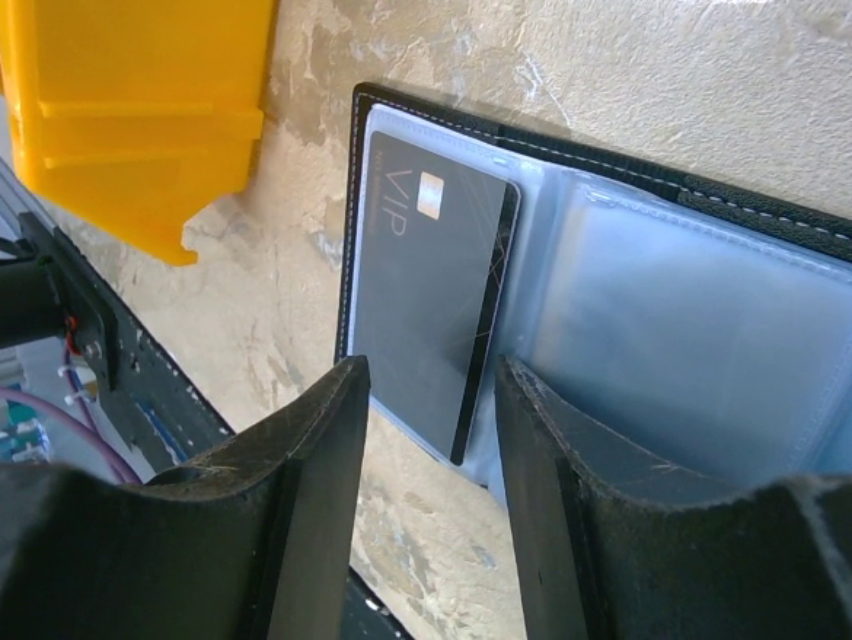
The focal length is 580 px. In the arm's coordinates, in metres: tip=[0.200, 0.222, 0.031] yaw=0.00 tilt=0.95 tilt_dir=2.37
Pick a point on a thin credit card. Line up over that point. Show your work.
Thin credit card: at (440, 217)
Spot straight below the gripper: (458, 356)
Error right in the image ≈ -0.006 m
Error up in the image ≈ 0.037 m
Image right, in the arm's axes = (cos(yaw), sin(yaw)) = (cos(0.00), sin(0.00)) = (1.000, 0.000)
Image up, in the arm's axes = (-sin(yaw), cos(yaw)) = (0.000, 1.000)
Move = error right · image right + error up · image up = -0.006 · (1.000, 0.000) + 0.037 · (0.000, 1.000) = (-0.006, 0.037) m
Target = tip + move = (0.200, 0.222) + (-0.006, 0.037) = (0.194, 0.259) m
Distance to move = √((-0.006)² + 0.037²) = 0.037 m
Lined up before the move (within 0.02 m)? 0.037 ≥ 0.02, so no
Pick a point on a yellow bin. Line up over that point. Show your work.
Yellow bin: at (133, 41)
Spot straight below the gripper: (458, 356)
Error right in the image ≈ -0.086 m
Error up in the image ≈ 0.084 m
Image right, in the arm's axes = (cos(yaw), sin(yaw)) = (cos(0.00), sin(0.00)) = (1.000, 0.000)
Image up, in the arm's axes = (-sin(yaw), cos(yaw)) = (0.000, 1.000)
Move = error right · image right + error up · image up = -0.086 · (1.000, 0.000) + 0.084 · (0.000, 1.000) = (-0.086, 0.084) m
Target = tip + move = (0.200, 0.222) + (-0.086, 0.084) = (0.114, 0.306) m
Distance to move = √((-0.086)² + 0.084²) = 0.120 m
Lined up before the move (within 0.02 m)? 0.120 ≥ 0.02, so no
